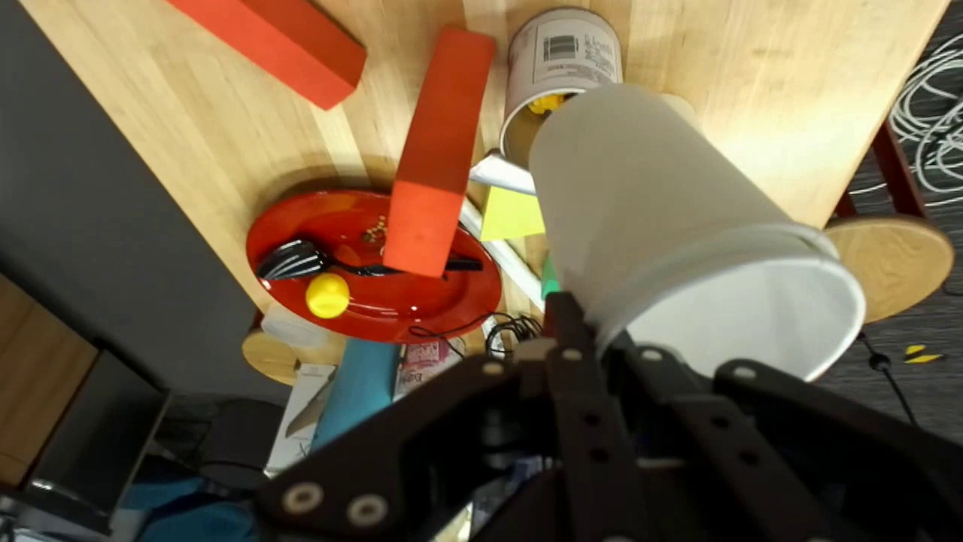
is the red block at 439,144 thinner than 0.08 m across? yes
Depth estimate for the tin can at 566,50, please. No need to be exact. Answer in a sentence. Relative to the camera, the tin can at 566,50 sits at a depth of 0.32 m.
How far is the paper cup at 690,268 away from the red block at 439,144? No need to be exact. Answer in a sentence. The direct distance between the paper cup at 690,268 and the red block at 439,144 works out to 0.19 m.
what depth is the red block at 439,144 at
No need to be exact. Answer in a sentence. The camera sees the red block at 439,144 at a depth of 0.29 m.
